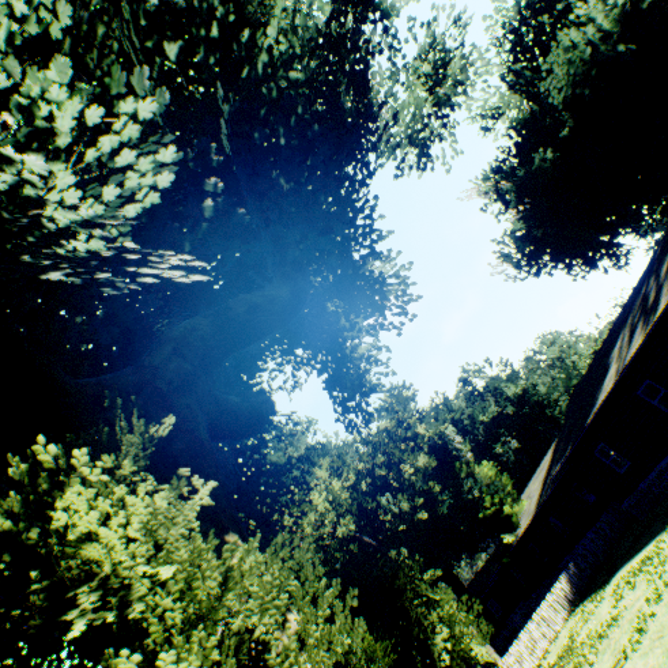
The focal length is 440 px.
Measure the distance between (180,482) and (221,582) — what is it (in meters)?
1.91

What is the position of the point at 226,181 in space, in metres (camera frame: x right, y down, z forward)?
(-3.64, -5.25, 14.91)

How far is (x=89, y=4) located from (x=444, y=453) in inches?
1656

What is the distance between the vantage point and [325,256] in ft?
84.6

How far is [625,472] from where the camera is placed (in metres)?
22.3

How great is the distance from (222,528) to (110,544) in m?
5.52

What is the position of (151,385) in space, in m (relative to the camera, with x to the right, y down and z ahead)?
(-5.03, 1.39, 12.59)

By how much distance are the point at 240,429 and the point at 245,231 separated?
8.25 meters

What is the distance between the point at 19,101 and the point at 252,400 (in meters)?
12.1

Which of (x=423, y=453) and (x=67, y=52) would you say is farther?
(x=423, y=453)

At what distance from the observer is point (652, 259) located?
21.0 meters

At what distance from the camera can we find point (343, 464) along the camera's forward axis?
46077 millimetres

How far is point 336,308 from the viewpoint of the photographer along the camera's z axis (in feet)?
85.5

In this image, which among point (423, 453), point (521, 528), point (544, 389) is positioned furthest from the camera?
point (544, 389)

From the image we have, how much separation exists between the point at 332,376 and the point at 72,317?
48.3ft

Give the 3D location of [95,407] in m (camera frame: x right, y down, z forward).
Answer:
(-6.43, 1.95, 12.45)

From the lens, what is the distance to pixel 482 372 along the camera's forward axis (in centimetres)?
5573

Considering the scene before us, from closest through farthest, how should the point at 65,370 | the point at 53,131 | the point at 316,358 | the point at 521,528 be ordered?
the point at 53,131 → the point at 65,370 → the point at 316,358 → the point at 521,528

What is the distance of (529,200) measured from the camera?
31.4 meters

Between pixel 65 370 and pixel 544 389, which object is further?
pixel 544 389

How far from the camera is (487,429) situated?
49.2 m

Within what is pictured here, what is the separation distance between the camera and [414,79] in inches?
836

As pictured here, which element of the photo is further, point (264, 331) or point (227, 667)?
point (264, 331)
